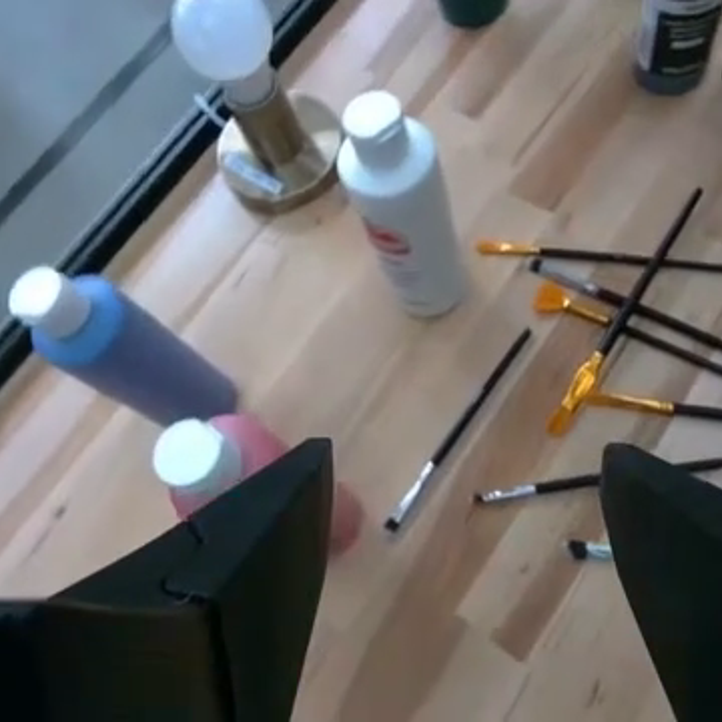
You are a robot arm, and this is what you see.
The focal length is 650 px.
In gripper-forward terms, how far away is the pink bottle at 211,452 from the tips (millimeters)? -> About 122 millimeters
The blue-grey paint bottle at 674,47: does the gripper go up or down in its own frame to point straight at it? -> Up
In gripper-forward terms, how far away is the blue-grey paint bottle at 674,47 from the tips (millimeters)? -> About 367 millimeters
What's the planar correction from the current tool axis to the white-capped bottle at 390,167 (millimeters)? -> 18 millimeters to the left; 39 millimeters up
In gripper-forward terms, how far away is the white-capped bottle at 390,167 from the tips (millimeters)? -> About 222 millimeters
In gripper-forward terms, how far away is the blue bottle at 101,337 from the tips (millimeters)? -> About 199 millimeters
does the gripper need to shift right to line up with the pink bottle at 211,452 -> No
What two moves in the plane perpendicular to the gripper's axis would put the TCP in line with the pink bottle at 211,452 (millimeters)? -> 83 millimeters to the left; 58 millimeters down
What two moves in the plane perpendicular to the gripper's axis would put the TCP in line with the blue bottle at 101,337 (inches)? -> 6.2 inches to the left; 1.5 inches down
